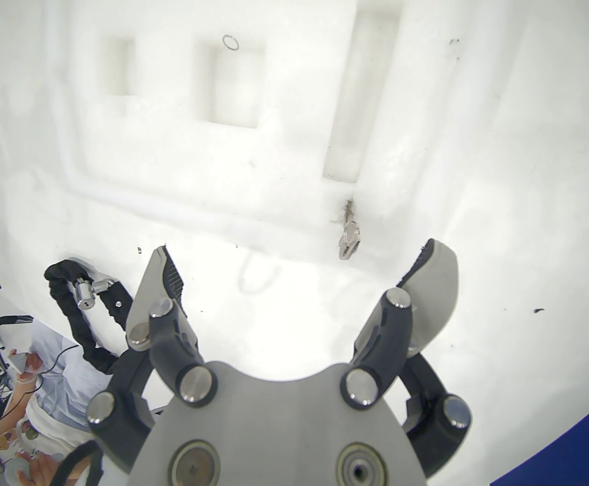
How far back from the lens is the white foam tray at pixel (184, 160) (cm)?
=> Estimated at 16.5 cm.
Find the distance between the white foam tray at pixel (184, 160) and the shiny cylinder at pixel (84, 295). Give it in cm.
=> It comes to 25.0 cm.
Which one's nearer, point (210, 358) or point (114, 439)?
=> Closer: point (114, 439)
